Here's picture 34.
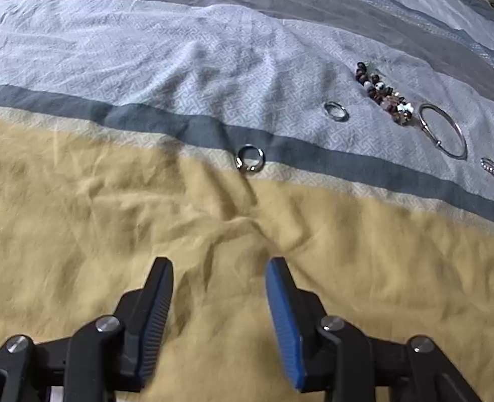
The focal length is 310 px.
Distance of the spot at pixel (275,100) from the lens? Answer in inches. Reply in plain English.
The camera sees the spot at pixel (275,100) at a depth of 9.4 inches.
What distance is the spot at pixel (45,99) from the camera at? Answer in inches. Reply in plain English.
The spot at pixel (45,99) is at a depth of 8.0 inches.
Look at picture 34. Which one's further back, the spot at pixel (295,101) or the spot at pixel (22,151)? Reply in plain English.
When the spot at pixel (295,101) and the spot at pixel (22,151) are compared by camera distance, the farther is the spot at pixel (295,101).
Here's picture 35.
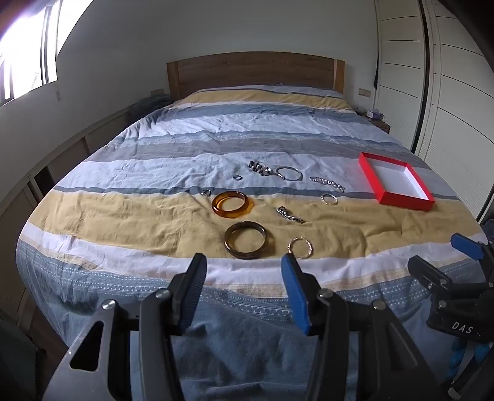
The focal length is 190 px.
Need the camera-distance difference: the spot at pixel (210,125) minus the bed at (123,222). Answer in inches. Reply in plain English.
The depth offset of the spot at pixel (210,125) relative to the bed at (123,222) is 19.7 inches.
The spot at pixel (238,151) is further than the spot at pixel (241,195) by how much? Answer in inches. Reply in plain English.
Relative to the camera, the spot at pixel (238,151) is deeper than the spot at pixel (241,195) by 7.0 inches.
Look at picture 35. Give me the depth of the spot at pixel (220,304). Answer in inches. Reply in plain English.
The spot at pixel (220,304) lies at roughly 8.4 inches from the camera.
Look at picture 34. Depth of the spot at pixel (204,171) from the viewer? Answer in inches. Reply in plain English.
The estimated depth of the spot at pixel (204,171) from the camera is 7.8 inches.
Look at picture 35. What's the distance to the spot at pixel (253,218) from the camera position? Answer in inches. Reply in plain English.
The camera depth at the spot at pixel (253,218) is 14.0 inches.
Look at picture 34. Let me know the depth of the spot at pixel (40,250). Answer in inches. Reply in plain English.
Relative to the camera, the spot at pixel (40,250) sits at a depth of 6.1 inches.
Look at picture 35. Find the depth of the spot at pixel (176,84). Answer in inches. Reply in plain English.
In camera coordinates, the spot at pixel (176,84) has a depth of 63.9 inches.
